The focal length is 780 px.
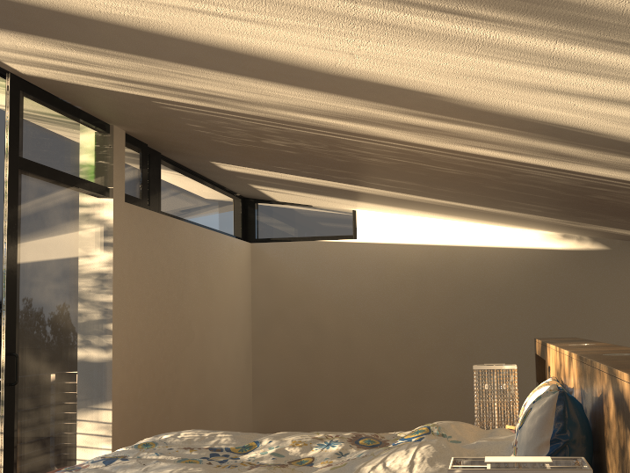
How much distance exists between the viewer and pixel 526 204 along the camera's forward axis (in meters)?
6.07

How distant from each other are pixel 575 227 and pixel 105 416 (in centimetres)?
433

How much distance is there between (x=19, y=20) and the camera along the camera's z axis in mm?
3375

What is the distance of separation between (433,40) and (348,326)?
17.5ft

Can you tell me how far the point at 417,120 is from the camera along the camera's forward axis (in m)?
3.98

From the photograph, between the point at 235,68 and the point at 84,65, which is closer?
the point at 235,68

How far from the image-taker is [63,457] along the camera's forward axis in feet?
15.2

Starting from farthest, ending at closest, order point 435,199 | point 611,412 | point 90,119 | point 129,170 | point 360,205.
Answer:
point 360,205
point 435,199
point 129,170
point 90,119
point 611,412

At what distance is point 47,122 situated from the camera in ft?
15.3

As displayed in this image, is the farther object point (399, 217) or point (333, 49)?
point (399, 217)

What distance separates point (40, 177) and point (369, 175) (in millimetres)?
2325

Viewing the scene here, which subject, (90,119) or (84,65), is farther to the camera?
(90,119)

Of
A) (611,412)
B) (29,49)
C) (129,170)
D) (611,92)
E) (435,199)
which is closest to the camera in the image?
(611,412)

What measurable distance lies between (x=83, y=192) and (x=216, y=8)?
97.7 inches

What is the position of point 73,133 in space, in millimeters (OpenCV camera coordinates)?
(-1466, -628, 4928)

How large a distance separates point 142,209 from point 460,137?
2573 mm

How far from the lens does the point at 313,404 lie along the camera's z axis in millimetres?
7864

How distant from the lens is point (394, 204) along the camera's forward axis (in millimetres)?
7194

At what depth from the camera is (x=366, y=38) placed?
289 cm

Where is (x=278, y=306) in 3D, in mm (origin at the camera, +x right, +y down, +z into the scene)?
(-367, 721, 8053)

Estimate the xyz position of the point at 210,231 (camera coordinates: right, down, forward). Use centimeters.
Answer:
(-93, -4, 706)

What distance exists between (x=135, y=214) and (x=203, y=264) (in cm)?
132

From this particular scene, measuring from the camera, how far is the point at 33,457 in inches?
172
